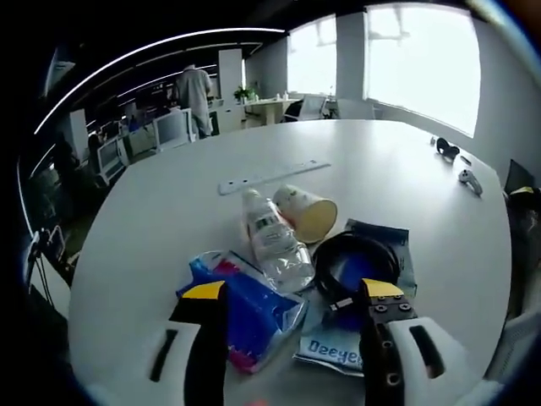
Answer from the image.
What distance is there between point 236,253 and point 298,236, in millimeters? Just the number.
90
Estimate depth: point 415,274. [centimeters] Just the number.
19.2
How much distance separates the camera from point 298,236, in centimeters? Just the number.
22.4
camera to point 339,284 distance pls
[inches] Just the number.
6.9
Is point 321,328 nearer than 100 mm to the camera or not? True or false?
False.
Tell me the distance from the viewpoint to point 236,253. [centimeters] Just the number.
23.5
